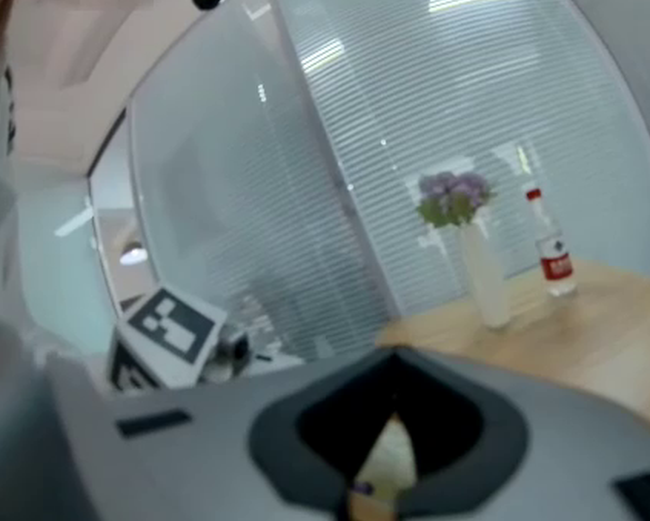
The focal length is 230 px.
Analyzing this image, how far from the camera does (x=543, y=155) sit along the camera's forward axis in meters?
0.422

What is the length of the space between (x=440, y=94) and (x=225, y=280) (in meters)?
1.002

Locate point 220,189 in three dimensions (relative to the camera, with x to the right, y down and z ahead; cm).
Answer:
(-40.9, -25.9, 87.5)

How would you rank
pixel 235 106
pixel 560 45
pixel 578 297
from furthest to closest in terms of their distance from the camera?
pixel 235 106 → pixel 560 45 → pixel 578 297

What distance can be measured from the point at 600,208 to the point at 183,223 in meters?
1.551

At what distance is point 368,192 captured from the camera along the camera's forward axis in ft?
2.146

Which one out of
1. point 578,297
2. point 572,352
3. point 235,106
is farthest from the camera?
point 235,106

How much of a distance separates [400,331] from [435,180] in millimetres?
400

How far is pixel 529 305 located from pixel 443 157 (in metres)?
0.449

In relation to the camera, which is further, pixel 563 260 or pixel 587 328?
pixel 563 260

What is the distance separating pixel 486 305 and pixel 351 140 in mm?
582

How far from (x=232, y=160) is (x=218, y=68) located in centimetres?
44.8

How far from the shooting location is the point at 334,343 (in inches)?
31.22

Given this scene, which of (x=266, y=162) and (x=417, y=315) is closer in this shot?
(x=417, y=315)

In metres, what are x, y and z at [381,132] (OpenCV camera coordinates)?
(0.152, -0.375, 0.606)

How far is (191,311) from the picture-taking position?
18.1cm

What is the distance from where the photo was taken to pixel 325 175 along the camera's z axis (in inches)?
27.50

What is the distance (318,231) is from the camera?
739 millimetres

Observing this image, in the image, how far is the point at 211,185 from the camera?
892 mm

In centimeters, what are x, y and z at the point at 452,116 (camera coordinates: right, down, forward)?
(34.3, -41.4, 51.3)

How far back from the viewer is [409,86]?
0.545 m

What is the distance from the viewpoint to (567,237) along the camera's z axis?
0.430 m

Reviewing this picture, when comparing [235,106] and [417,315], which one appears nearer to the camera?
[417,315]
